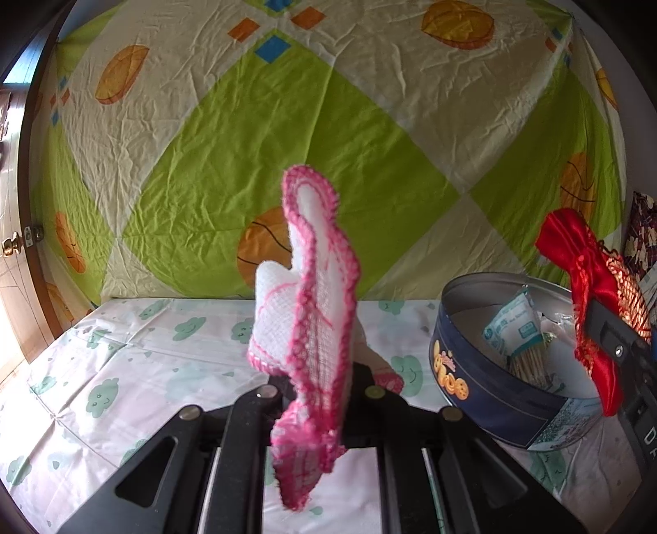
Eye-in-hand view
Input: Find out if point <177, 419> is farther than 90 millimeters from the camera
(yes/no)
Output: no
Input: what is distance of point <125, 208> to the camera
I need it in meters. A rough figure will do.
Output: 0.32 meters from the camera.
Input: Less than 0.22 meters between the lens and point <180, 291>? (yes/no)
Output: no
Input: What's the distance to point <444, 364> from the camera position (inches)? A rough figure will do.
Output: Roughly 8 inches from the viewpoint.
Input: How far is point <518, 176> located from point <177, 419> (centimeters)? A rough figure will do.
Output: Approximately 47 centimeters.
